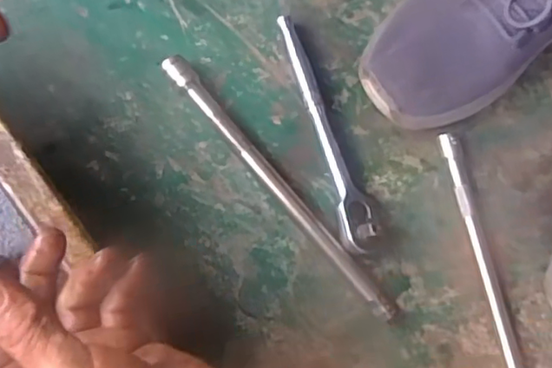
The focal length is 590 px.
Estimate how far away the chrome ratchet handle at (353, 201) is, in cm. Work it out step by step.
Edge pixels: (289, 18), (359, 254)
Actual size ≈ 18.7 cm
Apparent size = √((359 - 289)² + (254 - 18)²) = 246 px
Distance = focal length · actual size / apparent size = 590 · 18.7 / 246 = 44.8 cm
